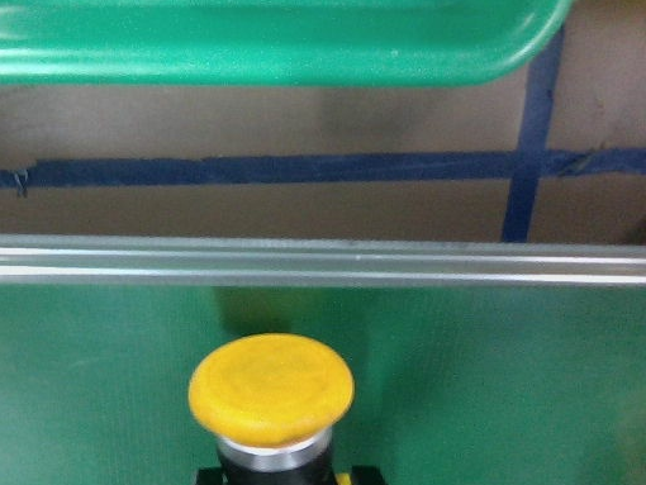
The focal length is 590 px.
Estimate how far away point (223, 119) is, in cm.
20.2
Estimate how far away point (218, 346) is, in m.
0.162
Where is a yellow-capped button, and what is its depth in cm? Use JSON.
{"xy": [270, 389], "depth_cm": 14.0}
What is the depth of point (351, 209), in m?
0.216
